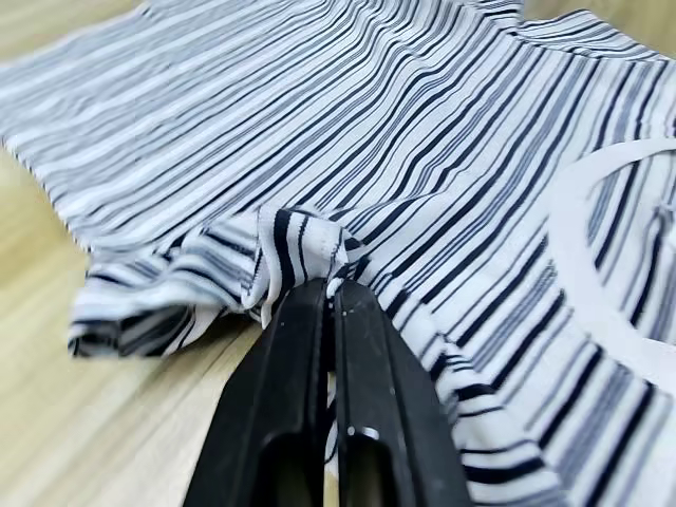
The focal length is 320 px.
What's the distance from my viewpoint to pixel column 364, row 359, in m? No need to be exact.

0.06

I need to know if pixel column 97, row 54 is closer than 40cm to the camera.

yes

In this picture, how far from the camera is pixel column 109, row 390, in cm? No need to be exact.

11

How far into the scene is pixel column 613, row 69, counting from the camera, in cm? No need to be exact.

22

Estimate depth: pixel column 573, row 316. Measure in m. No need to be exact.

0.12

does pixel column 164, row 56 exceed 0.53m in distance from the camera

no

